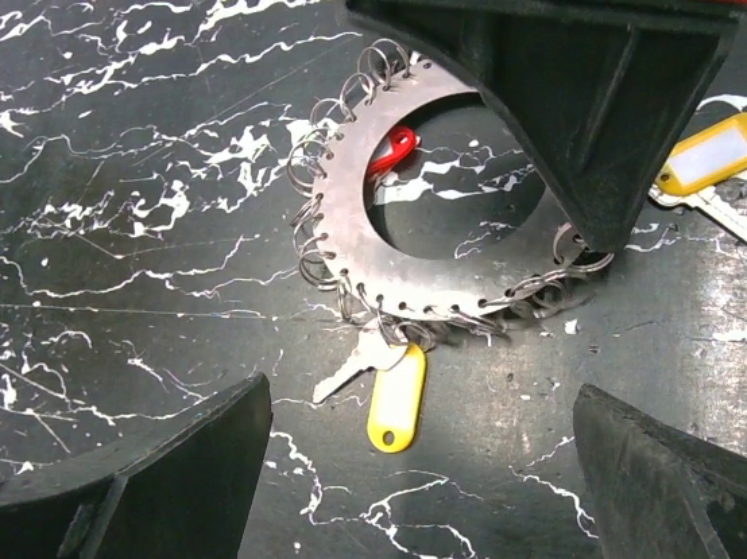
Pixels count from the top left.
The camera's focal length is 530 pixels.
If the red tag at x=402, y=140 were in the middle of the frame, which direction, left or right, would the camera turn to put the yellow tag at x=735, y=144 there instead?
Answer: Right
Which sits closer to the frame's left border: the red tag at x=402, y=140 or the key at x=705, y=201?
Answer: The red tag
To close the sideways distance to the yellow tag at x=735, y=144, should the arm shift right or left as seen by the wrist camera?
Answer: Right
